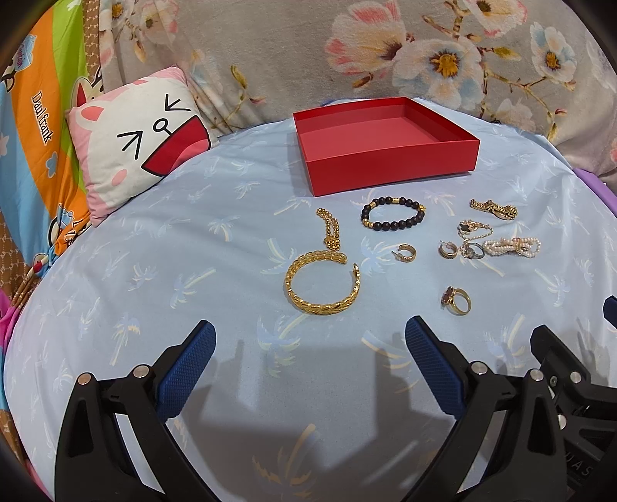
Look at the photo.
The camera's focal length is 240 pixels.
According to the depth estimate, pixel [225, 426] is 10.7 centimeters from the camera.
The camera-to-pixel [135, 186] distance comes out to 40.2 centimeters.
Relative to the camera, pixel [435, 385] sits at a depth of 7.4 centimeters.
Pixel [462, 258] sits 17.7 centimeters from the camera.
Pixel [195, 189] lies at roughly 36.8 centimeters from the camera.
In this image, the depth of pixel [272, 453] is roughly 9.4 centimeters.
